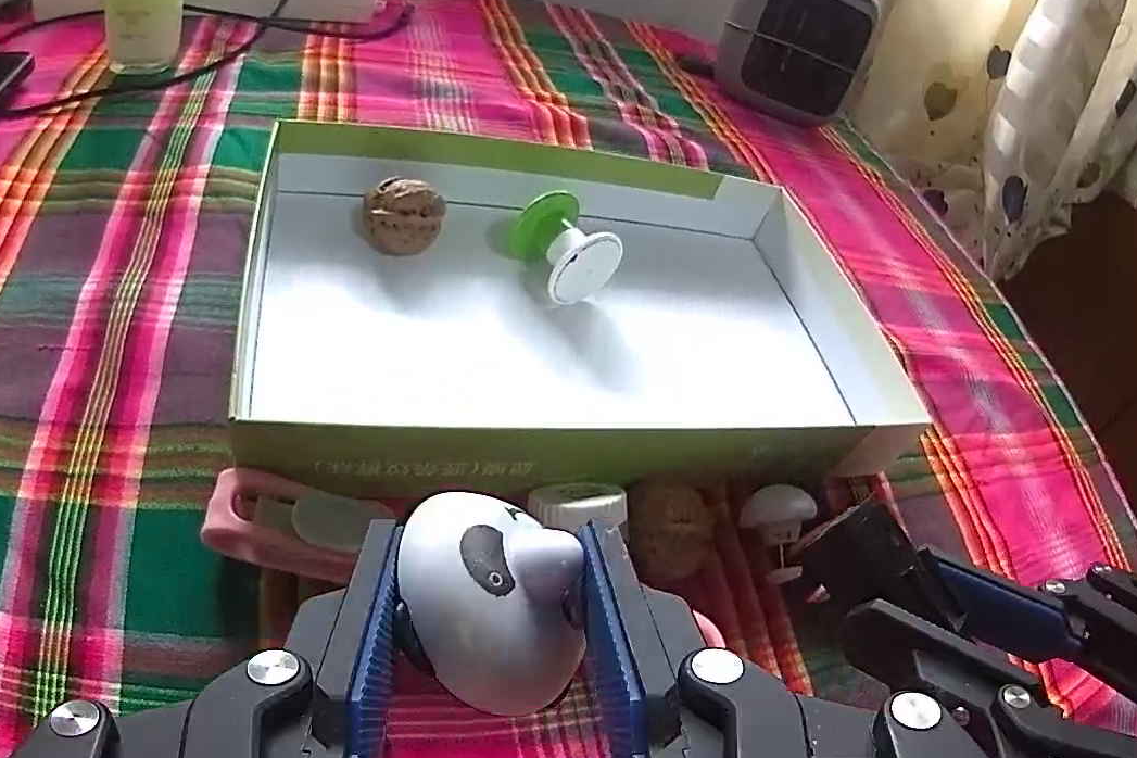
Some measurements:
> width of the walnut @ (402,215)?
roughly 3.1 centimeters
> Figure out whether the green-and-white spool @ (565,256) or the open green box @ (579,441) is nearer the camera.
the open green box
